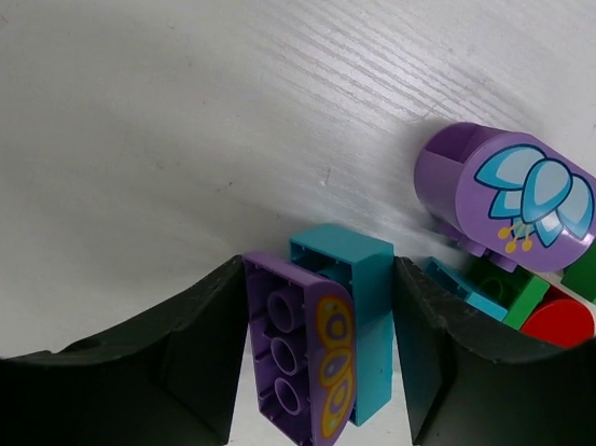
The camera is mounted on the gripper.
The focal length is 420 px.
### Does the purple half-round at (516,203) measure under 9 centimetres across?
Yes.

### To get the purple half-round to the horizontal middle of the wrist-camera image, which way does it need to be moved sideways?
Left.

